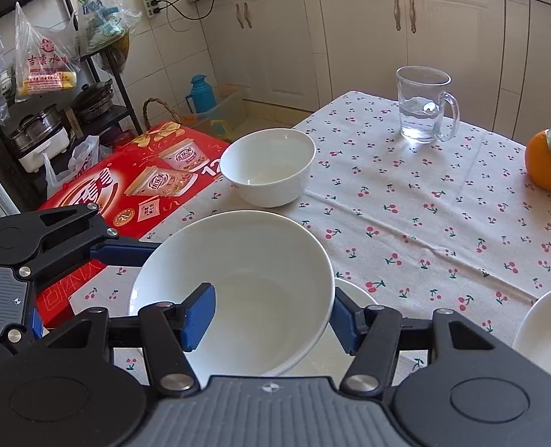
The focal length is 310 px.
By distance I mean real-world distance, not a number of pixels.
The spot at (399, 126) is how far from the spot at (272, 115)?
1361 mm

I need to know: is the spot at (399, 126) nearer the camera than the spot at (272, 115) is? Answer yes or no.
yes

Who's farther from the camera here, the spot at (75, 12) or the spot at (381, 270)?
the spot at (75, 12)

depth from camera for the spot at (378, 279)
275 mm

The spot at (303, 21) vs the spot at (431, 343), which is nearer the lens?
the spot at (431, 343)

Not the pixel distance, the real one: how far is the spot at (431, 343) from the spot at (378, 279)?
202 mm

How far is the spot at (381, 270) from the spot at (303, 21)?
1299 mm

